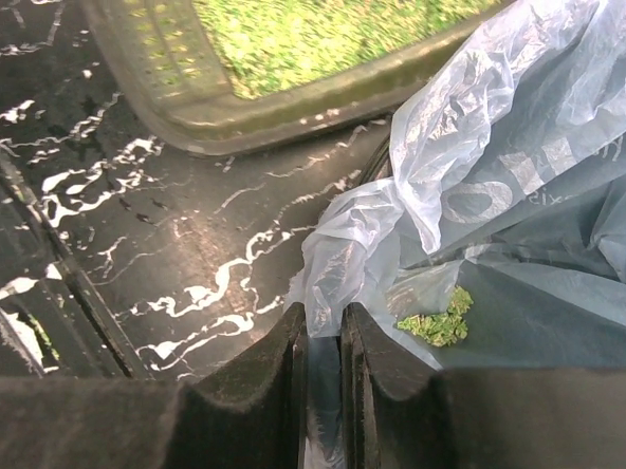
**In which direction and by how much should the end effector translate sideways to align with the green litter @ (444, 330)? (Unit: millimeters) Number only. Count right as positive.**
+108

**How far ahead of your fingertips is the green litter @ (444, 330), counting only the way the gripper faces? (Unit: millimeters) Number only.**
106

